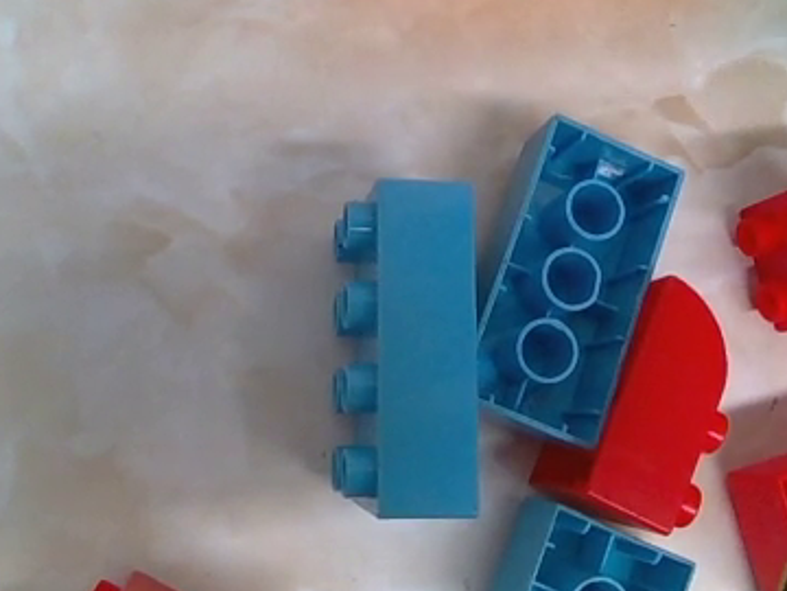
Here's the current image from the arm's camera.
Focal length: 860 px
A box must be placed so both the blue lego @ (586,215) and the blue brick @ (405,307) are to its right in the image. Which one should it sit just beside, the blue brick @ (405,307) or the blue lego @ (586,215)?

the blue brick

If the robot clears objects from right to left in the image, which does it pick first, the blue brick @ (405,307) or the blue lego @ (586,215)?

the blue lego

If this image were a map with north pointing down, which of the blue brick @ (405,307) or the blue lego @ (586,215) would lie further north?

the blue brick

